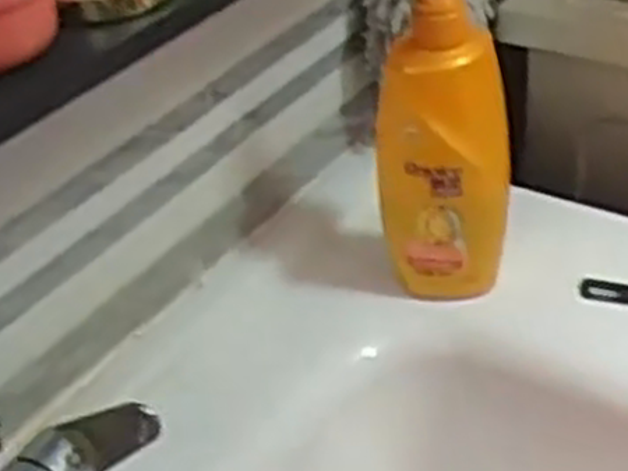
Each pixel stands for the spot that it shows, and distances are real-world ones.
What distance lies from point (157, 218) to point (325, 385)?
16.0 centimetres

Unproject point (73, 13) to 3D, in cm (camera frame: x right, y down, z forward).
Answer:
(-11.1, -10.3, 51.7)

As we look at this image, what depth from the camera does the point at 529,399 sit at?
741 millimetres

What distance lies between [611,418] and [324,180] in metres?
0.283

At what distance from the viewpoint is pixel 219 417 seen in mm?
716

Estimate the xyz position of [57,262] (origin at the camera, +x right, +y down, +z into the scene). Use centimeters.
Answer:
(-14.9, 1.6, 65.4)

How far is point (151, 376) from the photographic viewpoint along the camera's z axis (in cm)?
71.2

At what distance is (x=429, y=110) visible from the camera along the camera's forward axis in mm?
690

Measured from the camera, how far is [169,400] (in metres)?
0.709

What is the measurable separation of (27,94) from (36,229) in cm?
16.3

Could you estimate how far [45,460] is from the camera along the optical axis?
594 mm

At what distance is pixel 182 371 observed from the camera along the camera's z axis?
721 millimetres

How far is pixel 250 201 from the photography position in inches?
31.52

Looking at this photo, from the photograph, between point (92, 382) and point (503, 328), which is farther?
point (503, 328)

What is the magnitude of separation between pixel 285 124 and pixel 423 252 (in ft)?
0.458

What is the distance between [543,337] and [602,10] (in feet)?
0.935

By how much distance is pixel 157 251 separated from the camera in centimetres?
73.3

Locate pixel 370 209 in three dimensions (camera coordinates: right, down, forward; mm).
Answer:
(45, -20, 870)

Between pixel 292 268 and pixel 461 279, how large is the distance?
0.125 metres
